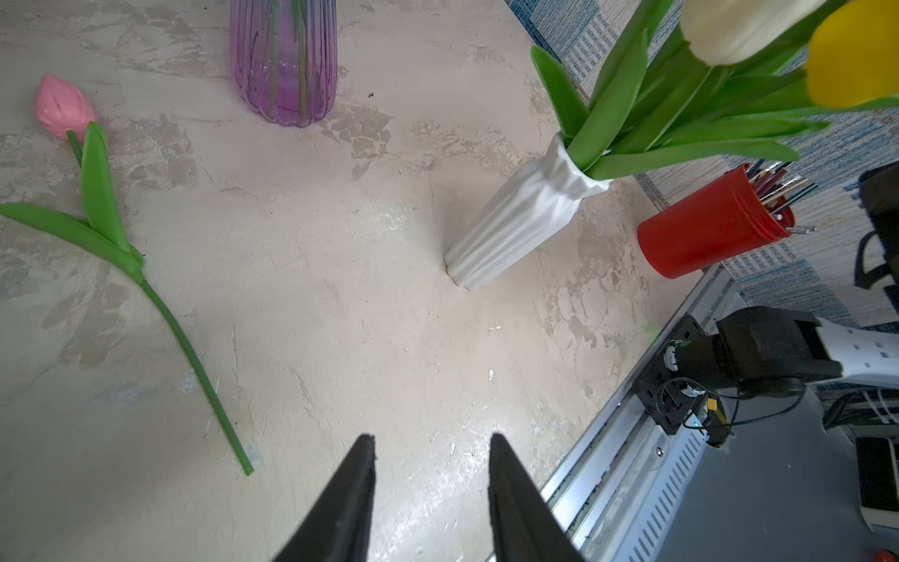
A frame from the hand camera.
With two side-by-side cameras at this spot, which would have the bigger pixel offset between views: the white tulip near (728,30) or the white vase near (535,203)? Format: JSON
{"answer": "the white tulip"}
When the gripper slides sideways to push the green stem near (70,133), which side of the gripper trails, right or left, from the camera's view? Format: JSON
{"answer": "right"}
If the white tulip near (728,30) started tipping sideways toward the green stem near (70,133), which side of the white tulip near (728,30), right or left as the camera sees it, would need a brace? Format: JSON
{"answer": "left"}
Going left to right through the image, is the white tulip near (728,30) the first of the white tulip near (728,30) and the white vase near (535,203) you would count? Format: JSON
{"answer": "no"}
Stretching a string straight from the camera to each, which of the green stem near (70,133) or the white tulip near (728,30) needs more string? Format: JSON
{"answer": "the green stem"}
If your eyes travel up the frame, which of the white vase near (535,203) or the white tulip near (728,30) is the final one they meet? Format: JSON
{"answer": "the white tulip"}
